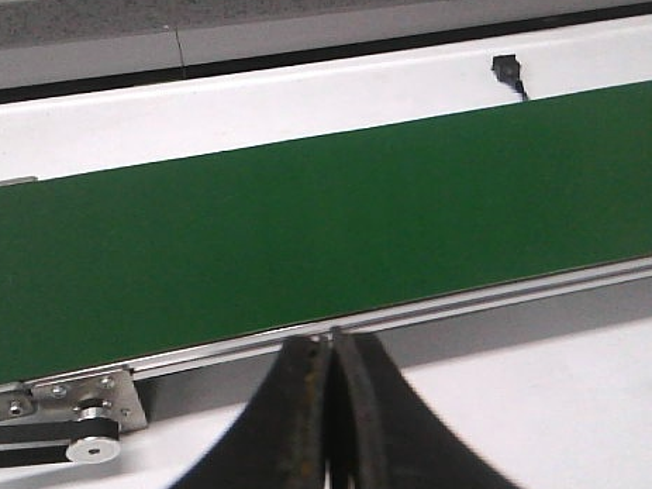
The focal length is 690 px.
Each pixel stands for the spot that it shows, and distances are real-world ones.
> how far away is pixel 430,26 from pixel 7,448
49.5 centimetres
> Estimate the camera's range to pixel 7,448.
36.3 centimetres
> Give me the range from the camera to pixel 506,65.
61.8 centimetres
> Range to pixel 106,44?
59.3 centimetres
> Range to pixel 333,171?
45.3 centimetres
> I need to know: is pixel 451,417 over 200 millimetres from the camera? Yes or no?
yes
